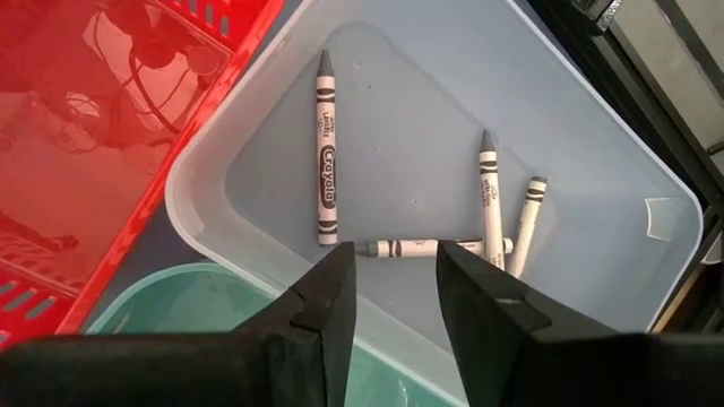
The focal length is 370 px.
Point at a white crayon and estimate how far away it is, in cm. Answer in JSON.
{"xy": [325, 74], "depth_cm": 16.5}
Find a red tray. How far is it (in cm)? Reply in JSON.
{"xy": [121, 68], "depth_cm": 14.9}
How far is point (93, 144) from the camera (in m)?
0.148
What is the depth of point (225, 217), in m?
0.158
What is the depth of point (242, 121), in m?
0.152
